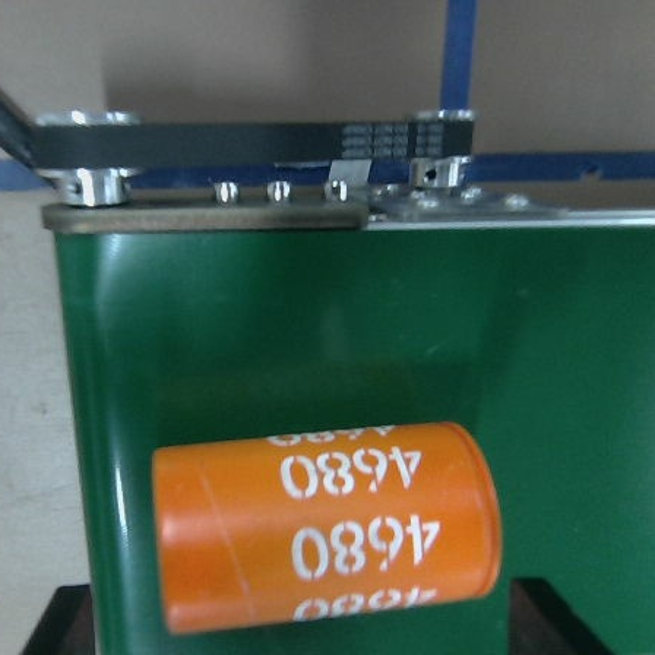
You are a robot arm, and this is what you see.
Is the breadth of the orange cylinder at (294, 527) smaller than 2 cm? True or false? false
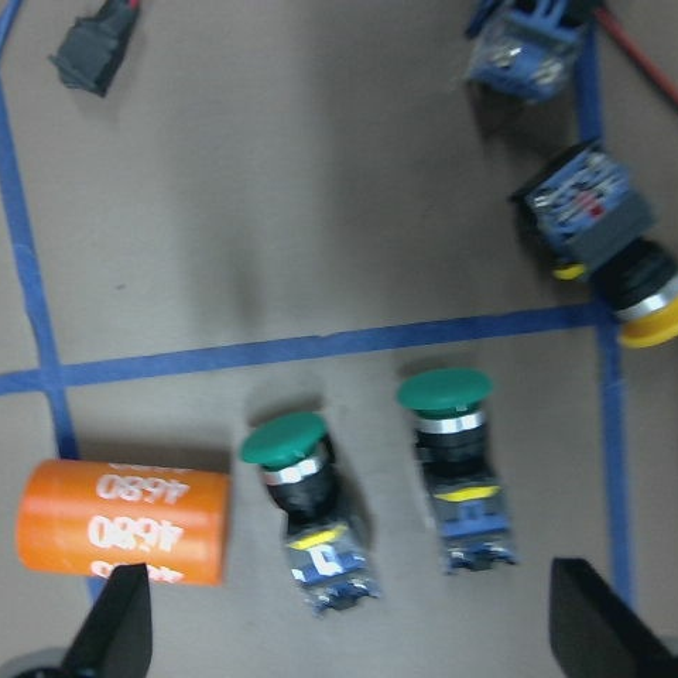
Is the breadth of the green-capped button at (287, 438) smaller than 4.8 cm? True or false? true
